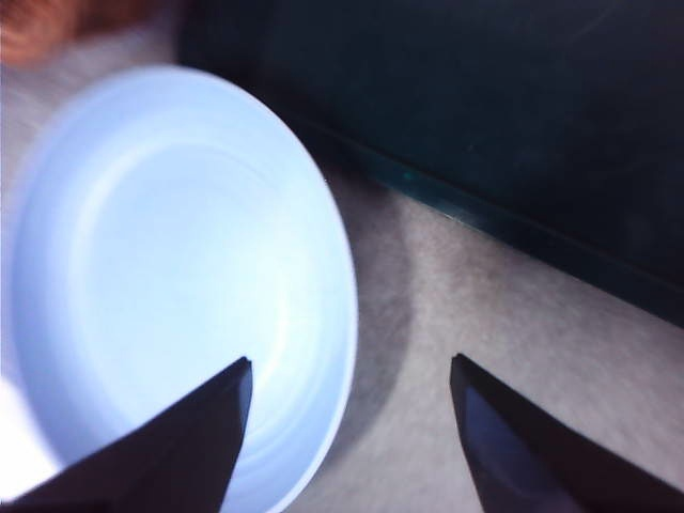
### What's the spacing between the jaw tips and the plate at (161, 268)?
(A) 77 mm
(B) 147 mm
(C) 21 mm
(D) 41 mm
B

